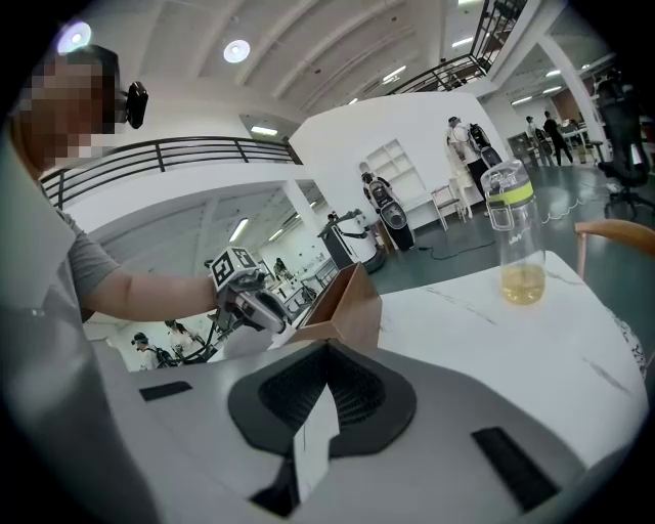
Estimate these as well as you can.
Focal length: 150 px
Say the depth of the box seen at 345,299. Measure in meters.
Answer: Looks like 0.216 m.
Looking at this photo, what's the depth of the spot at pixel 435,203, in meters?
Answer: Close to 2.185 m.
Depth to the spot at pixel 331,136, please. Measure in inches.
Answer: The spot at pixel 331,136 sits about 110.1 in away.
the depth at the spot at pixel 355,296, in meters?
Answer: 0.244 m.
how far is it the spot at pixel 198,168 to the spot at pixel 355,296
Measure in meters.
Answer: Close to 2.679 m.
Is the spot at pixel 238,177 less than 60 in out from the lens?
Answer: no
